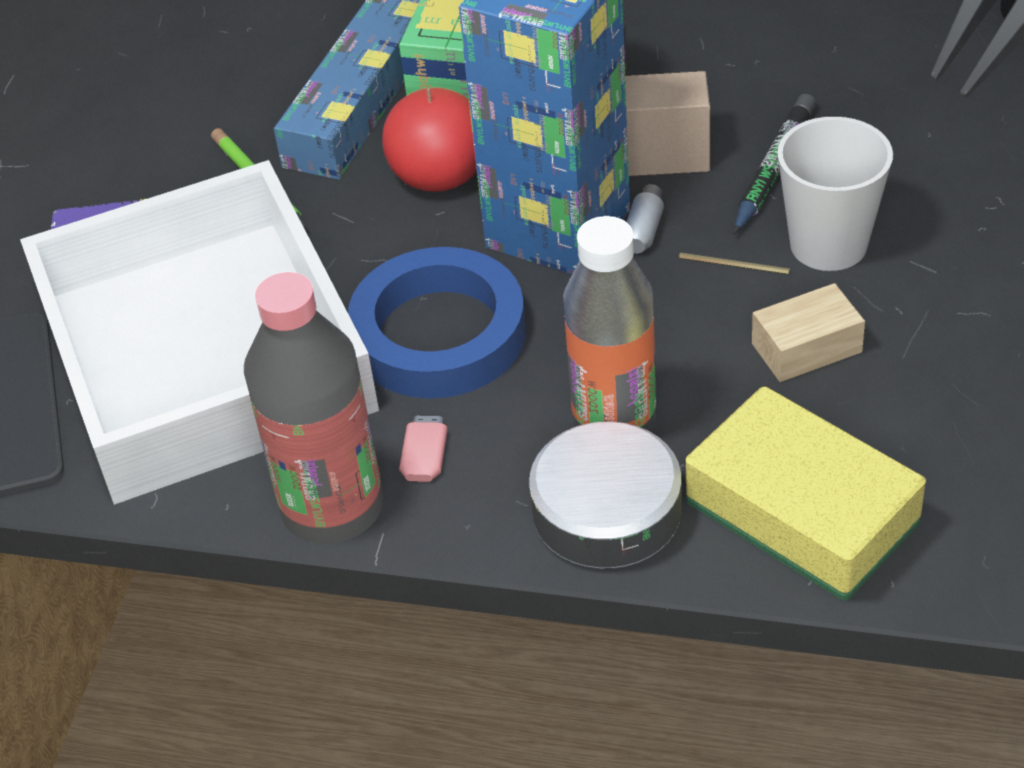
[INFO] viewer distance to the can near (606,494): 1.03 m
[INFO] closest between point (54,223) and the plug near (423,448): the plug near (423,448)
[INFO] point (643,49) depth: 1.36 m
